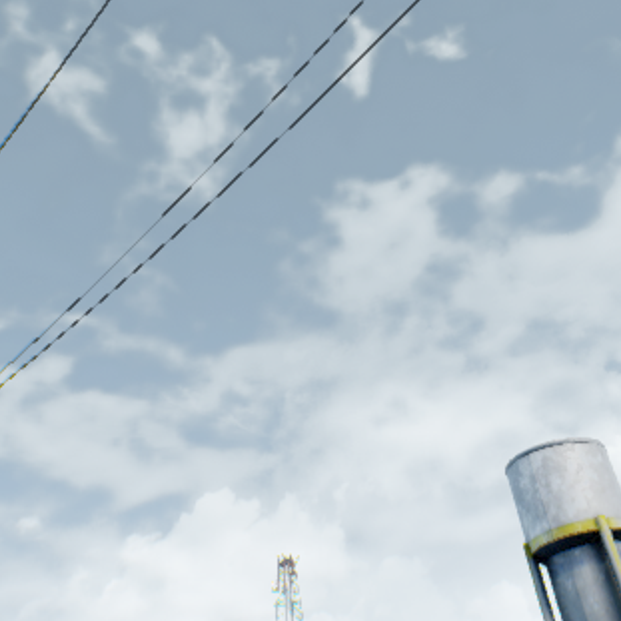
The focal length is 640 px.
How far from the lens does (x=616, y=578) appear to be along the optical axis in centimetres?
2323

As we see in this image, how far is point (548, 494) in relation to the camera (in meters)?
25.3

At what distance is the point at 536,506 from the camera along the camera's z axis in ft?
83.8

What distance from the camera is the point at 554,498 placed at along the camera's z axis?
25.1 meters

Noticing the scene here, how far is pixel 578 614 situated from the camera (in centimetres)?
2385

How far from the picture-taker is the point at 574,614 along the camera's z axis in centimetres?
2400

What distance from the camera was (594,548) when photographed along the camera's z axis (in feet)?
79.5
